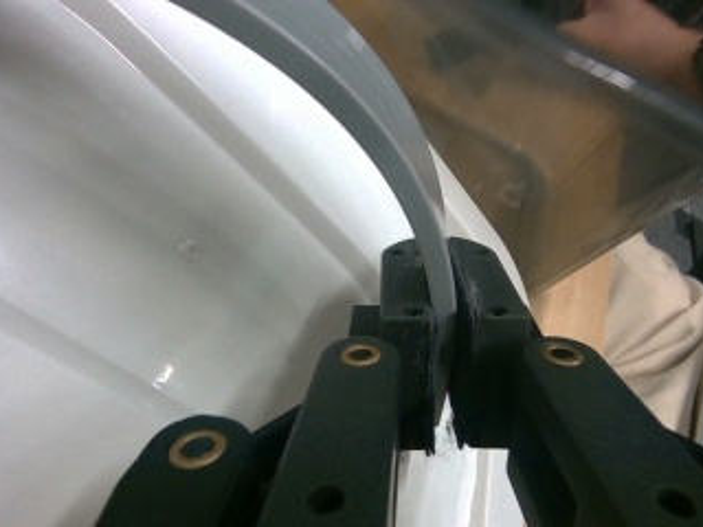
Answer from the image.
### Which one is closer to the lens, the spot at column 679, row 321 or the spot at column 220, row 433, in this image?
That would be the spot at column 220, row 433.

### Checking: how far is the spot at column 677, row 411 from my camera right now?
It's 30.3 cm away.

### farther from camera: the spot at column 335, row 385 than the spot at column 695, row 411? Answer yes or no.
no

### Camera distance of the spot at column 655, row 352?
Its depth is about 33.2 cm.

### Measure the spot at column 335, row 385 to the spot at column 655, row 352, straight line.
It comes to 35.1 cm.

